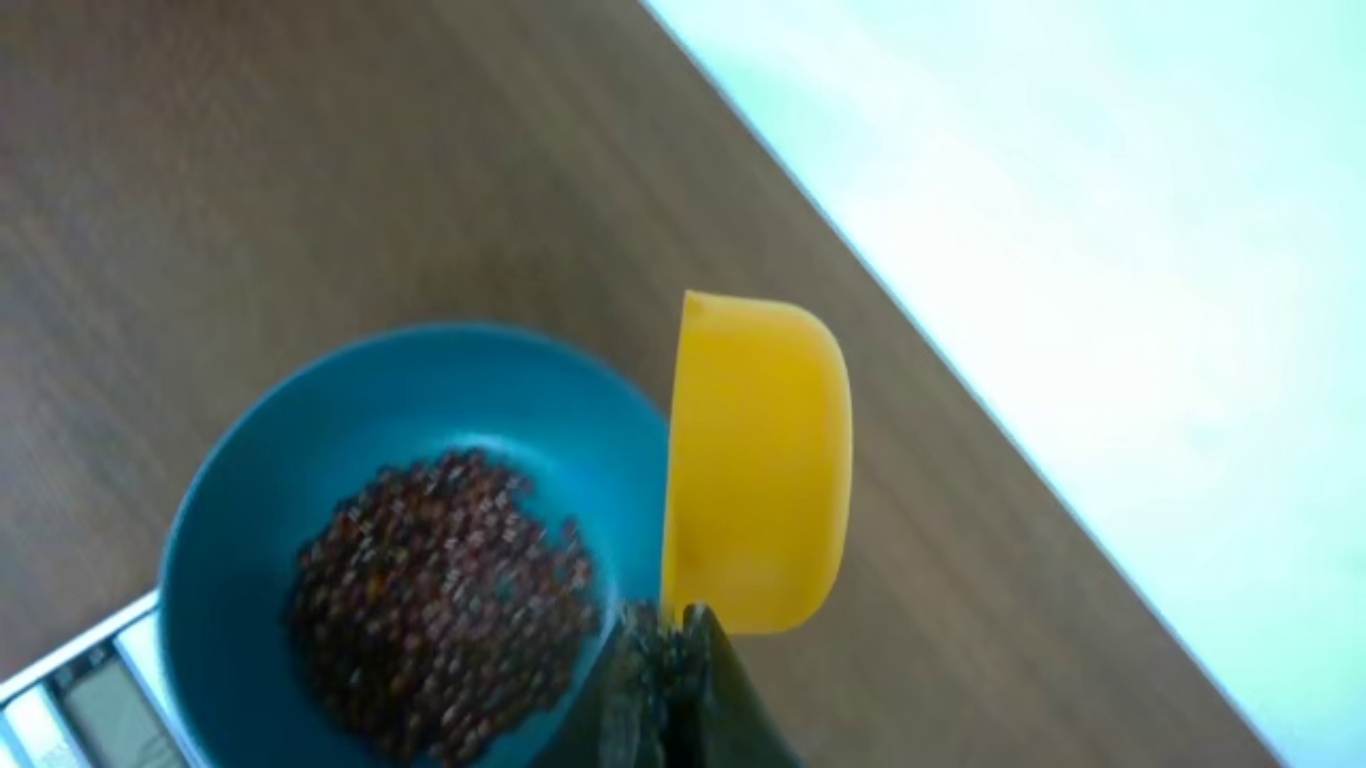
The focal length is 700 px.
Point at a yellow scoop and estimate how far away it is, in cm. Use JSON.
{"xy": [760, 429], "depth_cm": 10.7}
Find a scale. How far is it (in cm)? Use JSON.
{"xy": [88, 711], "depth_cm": 24.0}
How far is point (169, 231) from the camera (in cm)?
33.2
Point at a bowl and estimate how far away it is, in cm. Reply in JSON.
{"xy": [434, 387], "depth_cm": 26.7}
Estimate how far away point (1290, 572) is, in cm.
37.1
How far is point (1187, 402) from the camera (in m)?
0.367
